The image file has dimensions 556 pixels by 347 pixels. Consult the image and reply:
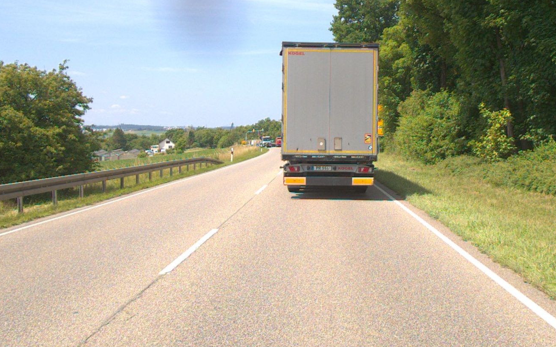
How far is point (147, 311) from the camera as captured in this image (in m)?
6.40

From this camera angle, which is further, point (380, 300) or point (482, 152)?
point (482, 152)

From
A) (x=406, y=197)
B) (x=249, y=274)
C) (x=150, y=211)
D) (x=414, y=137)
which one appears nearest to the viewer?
(x=249, y=274)

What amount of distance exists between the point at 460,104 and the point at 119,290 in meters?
29.0

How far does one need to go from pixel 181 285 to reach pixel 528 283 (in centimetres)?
383

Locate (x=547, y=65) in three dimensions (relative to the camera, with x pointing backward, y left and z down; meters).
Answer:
(-25.36, -10.21, -3.90)

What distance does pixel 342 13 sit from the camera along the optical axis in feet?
245

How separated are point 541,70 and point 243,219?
16.8 metres

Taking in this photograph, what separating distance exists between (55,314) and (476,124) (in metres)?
26.8

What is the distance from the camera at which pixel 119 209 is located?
16767 mm

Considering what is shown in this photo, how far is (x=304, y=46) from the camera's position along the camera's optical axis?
17.4 meters

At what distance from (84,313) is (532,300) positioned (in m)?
4.26

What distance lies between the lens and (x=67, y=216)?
1584 cm

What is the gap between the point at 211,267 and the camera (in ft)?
27.8

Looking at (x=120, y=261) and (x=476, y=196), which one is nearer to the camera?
(x=120, y=261)

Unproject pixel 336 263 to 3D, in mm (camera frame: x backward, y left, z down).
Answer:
(-8776, -745, 1088)

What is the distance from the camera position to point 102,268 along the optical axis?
29.0ft

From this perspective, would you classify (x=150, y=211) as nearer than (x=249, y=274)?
No

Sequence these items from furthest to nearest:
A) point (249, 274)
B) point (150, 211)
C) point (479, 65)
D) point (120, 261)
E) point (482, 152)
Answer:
point (479, 65)
point (482, 152)
point (150, 211)
point (120, 261)
point (249, 274)

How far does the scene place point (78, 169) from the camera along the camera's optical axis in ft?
75.3

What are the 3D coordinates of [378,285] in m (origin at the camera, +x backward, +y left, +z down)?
(-7.33, -1.07, 1.14)

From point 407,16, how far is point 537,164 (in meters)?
27.0

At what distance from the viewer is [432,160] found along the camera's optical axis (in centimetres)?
3547
